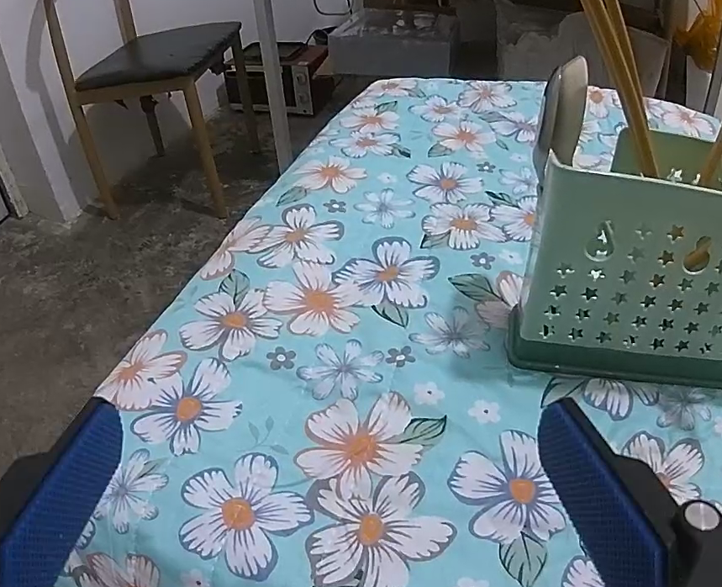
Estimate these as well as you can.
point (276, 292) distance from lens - 36.1 centimetres
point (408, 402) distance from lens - 29.5 centimetres
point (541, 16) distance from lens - 124.5 centimetres
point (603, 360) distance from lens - 29.7 centimetres
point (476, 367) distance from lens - 31.0 centimetres
